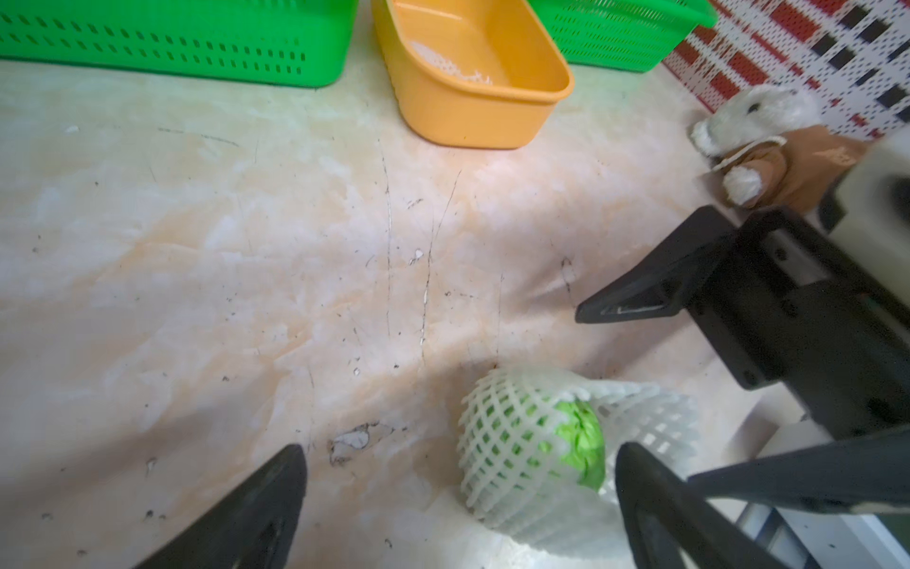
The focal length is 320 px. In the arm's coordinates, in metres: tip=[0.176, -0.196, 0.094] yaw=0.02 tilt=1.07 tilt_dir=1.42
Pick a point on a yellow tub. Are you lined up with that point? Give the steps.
Yellow tub: at (488, 40)
Where the gripper would land if lowered straight down: (408, 480)
Error right in the picture ≈ 0.055 m
Error up in the picture ≈ 0.439 m
Picture right, in the arm's axes = (cos(yaw), sin(yaw)) = (cos(0.02), sin(0.02)) = (1.000, 0.020)
Picture up, in the arm's axes = (-sin(yaw), cos(yaw)) = (-0.020, 1.000)
Move = error right · picture right + error up · picture up = 0.055 · (1.000, 0.020) + 0.439 · (-0.020, 1.000) = (0.046, 0.440) m
New position = tip + move = (0.176, -0.196) + (0.046, 0.440) = (0.222, 0.244) m
Distance to move = √(0.046² + 0.440²) = 0.442 m
Lined up (within 0.02 m)? 0.442 ≥ 0.02, so no
